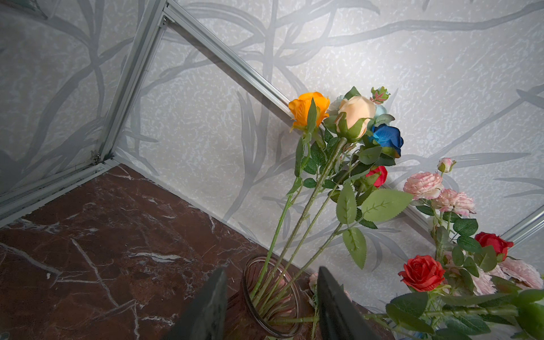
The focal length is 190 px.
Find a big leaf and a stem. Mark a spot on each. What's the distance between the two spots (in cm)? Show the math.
Big leaf: at (386, 202), depth ≈ 27.6 cm
Stem: at (342, 140), depth ≈ 26.8 cm
Difference across the image ≈ 10.5 cm
Depth difference = 27.6 − 26.8 = 0.8 cm
Total distance = √(difference across the image² + depth difference²) = √(10.5² + 0.8²) = 10.5 cm
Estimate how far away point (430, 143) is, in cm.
55.6
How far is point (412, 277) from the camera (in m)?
0.409
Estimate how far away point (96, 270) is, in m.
0.324
